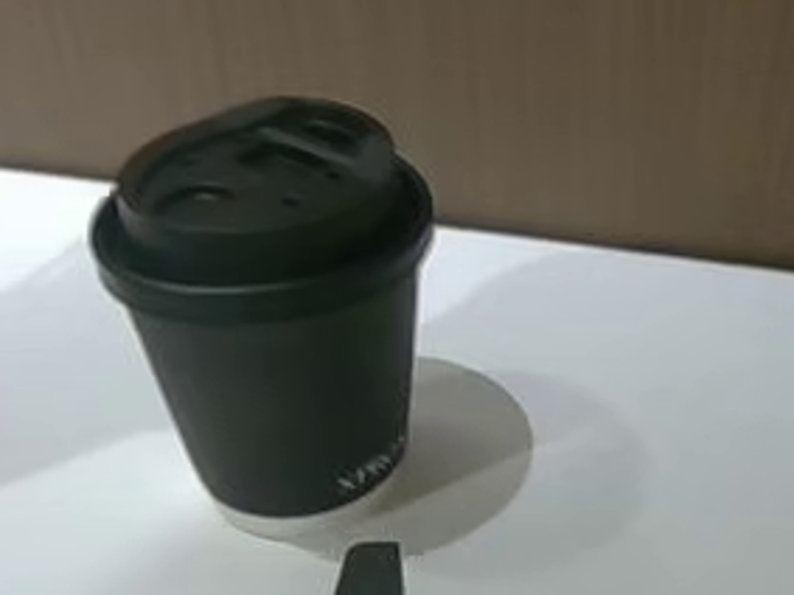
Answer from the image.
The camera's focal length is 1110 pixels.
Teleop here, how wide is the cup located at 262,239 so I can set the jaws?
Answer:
80 millimeters
